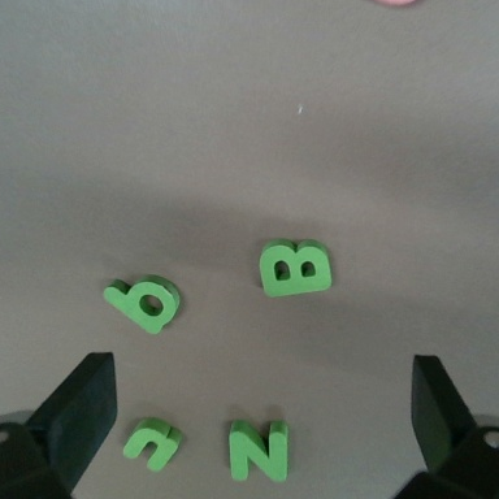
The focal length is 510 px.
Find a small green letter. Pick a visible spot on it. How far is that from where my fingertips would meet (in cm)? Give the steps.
Where the fingertips would meet: at (263, 383), depth ≈ 16.4 cm
Small green letter: at (246, 441), depth ≈ 25.6 cm
Forward = object depth - fingertip depth = 25.6 - 16.4 = 9.2 cm
Right of the fingertips ≈ -1.5 cm
Down from the fingertips ≈ 6.5 cm
Straight-line distance = √(forward² + right² + down²) = √(9.2² + (-1.5)² + 6.5²) = 11.4 cm
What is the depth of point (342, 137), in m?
0.220
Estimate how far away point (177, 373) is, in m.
0.257
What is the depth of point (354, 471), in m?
0.270
